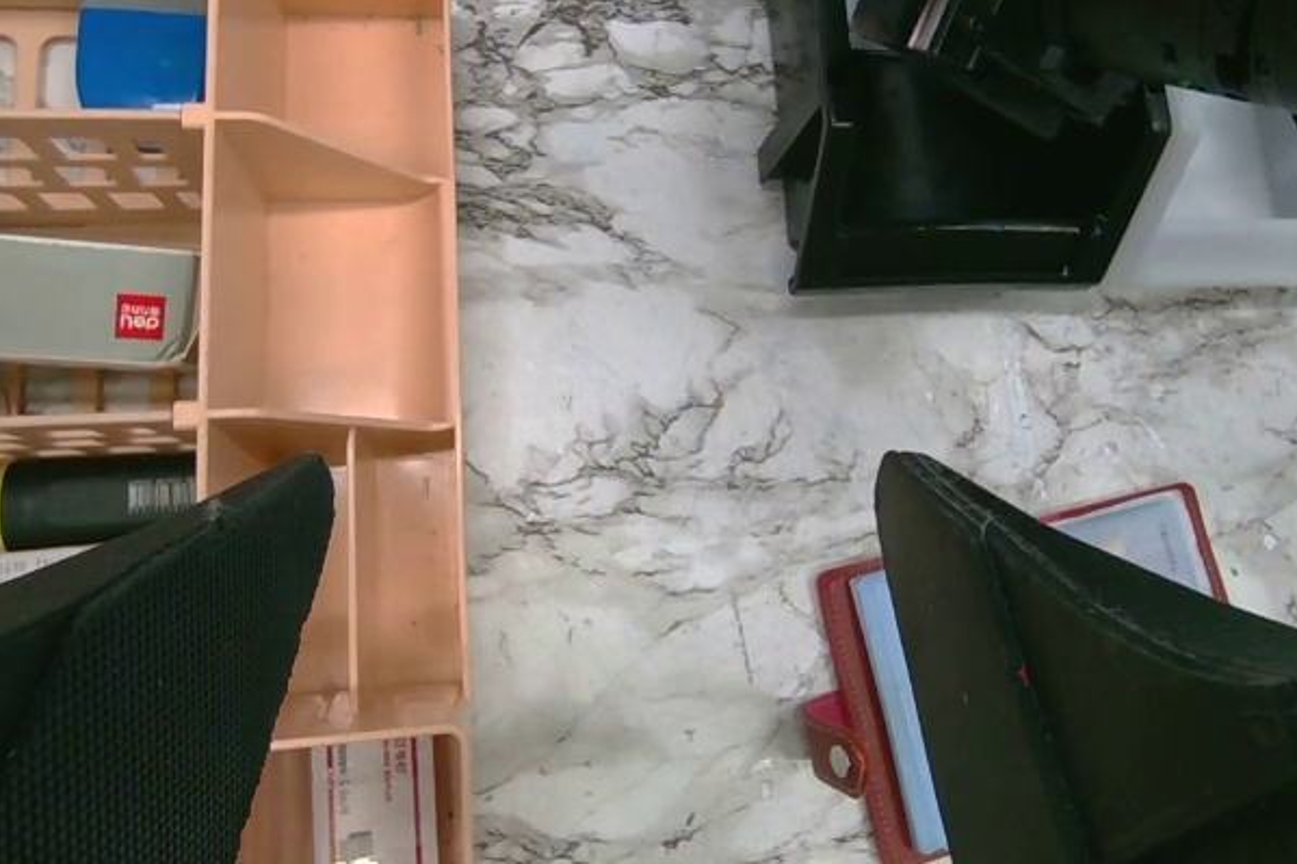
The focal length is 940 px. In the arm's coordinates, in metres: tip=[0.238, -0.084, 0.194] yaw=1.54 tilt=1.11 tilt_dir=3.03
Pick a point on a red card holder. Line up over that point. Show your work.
Red card holder: pixel (847, 743)
Where the gripper would land: (541, 527)
Error right in the image ~ 0.100 m
Error up in the image ~ -0.070 m
Image right, in the arm's axes = (cos(yaw), sin(yaw)) = (cos(1.54), sin(1.54)) = (0.031, 1.000)
Image up, in the arm's axes = (-sin(yaw), cos(yaw)) = (-1.000, 0.031)
Move = error right * image right + error up * image up = 0.100 * (0.031, 1.000) + (-0.070) * (-1.000, 0.031) = (0.073, 0.098) m
Goal = tip + move = (0.238, -0.084) + (0.073, 0.098) = (0.311, 0.014) m
Distance to move = sqrt(0.073**2 + 0.098**2) = 0.122 m
Already lined up (within 0.02 m)? 0.122 >= 0.02, so no
